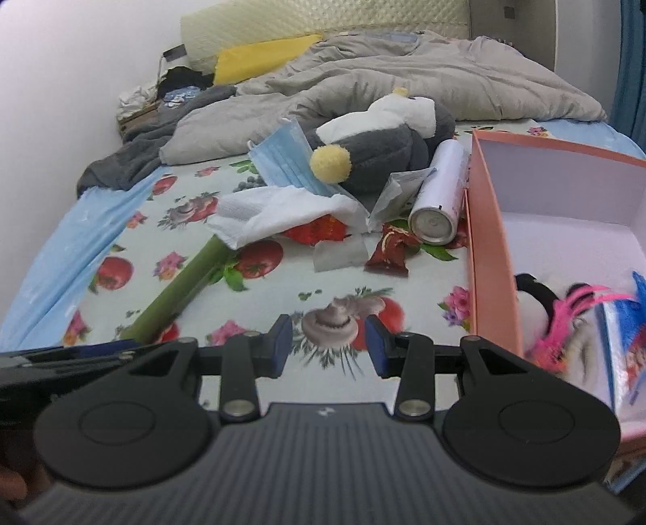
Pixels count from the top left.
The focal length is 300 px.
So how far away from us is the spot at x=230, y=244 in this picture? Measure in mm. around 374mm
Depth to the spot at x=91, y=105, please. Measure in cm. around 117.5cm
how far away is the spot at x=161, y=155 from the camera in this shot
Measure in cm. around 67.2cm
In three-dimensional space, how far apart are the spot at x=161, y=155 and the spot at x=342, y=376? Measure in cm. around 71.2cm
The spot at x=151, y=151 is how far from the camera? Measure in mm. around 731mm
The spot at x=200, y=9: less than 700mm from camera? no
